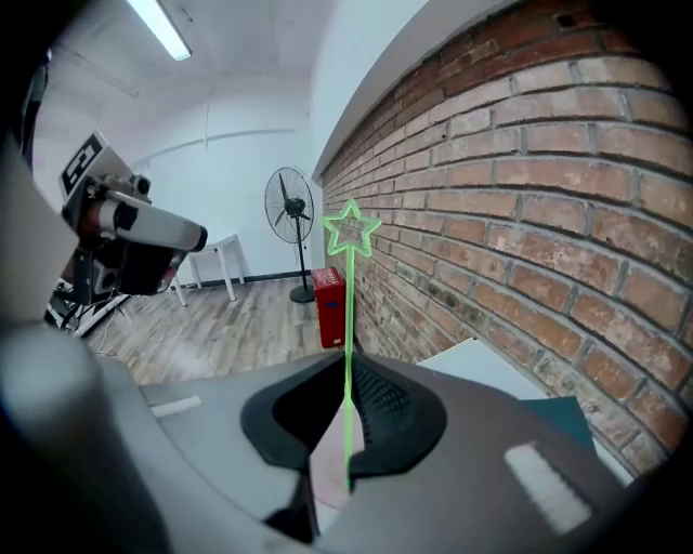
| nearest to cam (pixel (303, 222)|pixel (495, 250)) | pixel (495, 250) |
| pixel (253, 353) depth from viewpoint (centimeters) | 110 |
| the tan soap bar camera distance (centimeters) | Not found. |
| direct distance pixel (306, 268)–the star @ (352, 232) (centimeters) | 158 |
